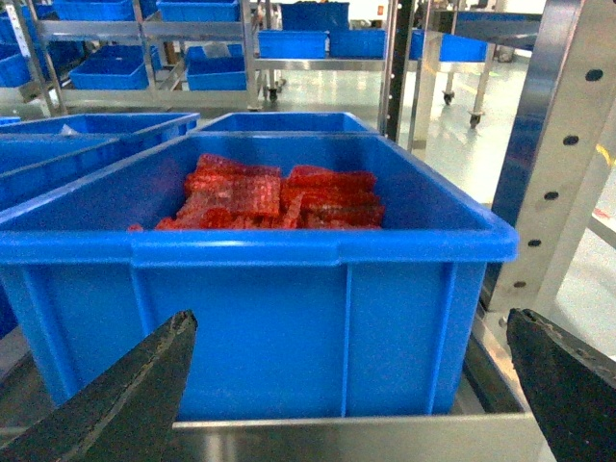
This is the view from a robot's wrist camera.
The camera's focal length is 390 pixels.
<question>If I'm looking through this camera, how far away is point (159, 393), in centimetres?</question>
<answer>7.9 centimetres.</answer>
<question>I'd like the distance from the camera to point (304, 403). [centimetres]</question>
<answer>29.4 centimetres.</answer>
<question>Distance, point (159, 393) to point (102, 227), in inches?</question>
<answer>13.5 inches.</answer>
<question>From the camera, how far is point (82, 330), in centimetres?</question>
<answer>26.4 centimetres.</answer>
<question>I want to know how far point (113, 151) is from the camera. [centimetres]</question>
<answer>62.9 centimetres.</answer>
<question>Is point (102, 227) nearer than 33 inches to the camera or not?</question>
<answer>Yes.</answer>
